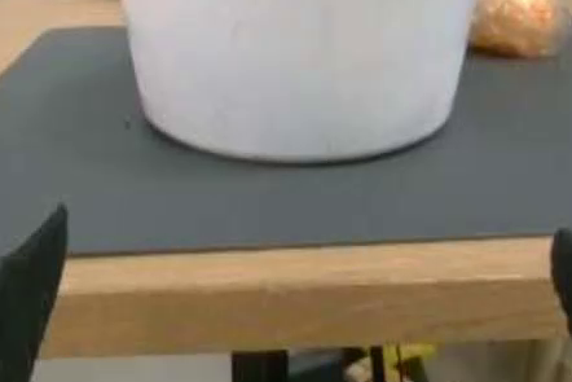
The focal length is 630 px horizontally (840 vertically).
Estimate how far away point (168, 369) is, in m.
1.063
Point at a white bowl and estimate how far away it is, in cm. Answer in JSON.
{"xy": [299, 17], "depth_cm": 30.3}
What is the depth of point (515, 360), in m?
1.597
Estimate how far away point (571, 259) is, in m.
0.121
